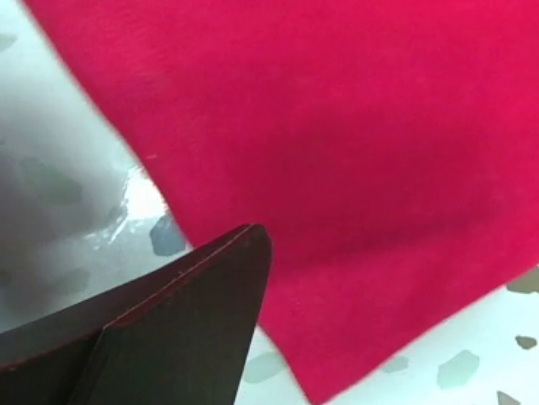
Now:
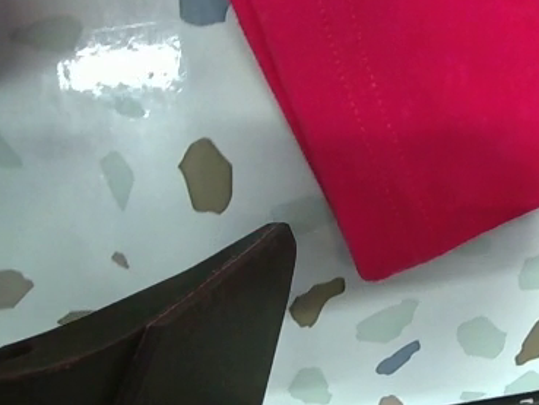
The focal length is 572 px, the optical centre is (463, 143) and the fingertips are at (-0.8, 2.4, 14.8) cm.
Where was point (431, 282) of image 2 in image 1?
[369, 397]
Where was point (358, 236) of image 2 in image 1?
[307, 372]
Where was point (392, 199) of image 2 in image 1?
[326, 342]
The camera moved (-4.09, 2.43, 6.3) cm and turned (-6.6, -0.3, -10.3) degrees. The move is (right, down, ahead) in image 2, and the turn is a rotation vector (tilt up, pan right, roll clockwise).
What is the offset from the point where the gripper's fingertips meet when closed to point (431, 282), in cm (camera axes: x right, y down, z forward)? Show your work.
Match in image 1: (369, 397)
Lens distortion: small
Without the rotation = (369, 397) rotated by (6.6, 0.3, 10.3) degrees = (340, 302)
Shift in x = 340 - 431 = -91 px
Pixels from centre = 340 - 463 = -123 px
Depth = (focal length * move right - pixels from centre * move ahead) / shift = (572 * (-4.09) - (-123) * 6.3) / (-91) = (-2339.48 - (-774.9)) / (-91) = -1564.58 / (-91) = 17.2 cm
Right of the camera = (x - centre x) * depth / focal length = (431 - 463) * 17.2 / 572 = -1.0 cm
Down from the camera = (y - centre y) * depth / focal length = (282 - 143) * 17.2 / 572 = 4.2 cm
Offset = (right, down, depth) - fingertips = (-1.0, 4.2, 17.2) - (-0.8, 2.4, 14.8) = (-0.2, 1.8, 2.4) cm
Would the fingertips close on that exact spot? no
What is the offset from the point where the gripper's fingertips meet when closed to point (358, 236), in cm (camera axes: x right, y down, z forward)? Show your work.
Match in image 1: (307, 372)
Lens distortion: small
Without the rotation = (307, 372) rotated by (6.6, 0.3, 10.3) degrees = (284, 269)
Shift in x = 284 - 358 = -74 px
Pixels from centre = 284 - 463 = -179 px
Depth = (focal length * move right - pixels from centre * move ahead) / shift = (572 * (-4.09) - (-179) * 6.3) / (-74) = (-2339.48 - (-1127.7)) / (-74) = -1211.78 / (-74) = 16.4 cm
Right of the camera = (x - centre x) * depth / focal length = (358 - 463) * 16.4 / 572 = -3.0 cm
Down from the camera = (y - centre y) * depth / focal length = (236 - 143) * 16.4 / 572 = 2.7 cm
Offset = (right, down, depth) - fingertips = (-3.0, 2.7, 16.4) - (-0.8, 2.4, 14.8) = (-2.2, 0.3, 1.6) cm
Would the fingertips close on that exact spot? maybe
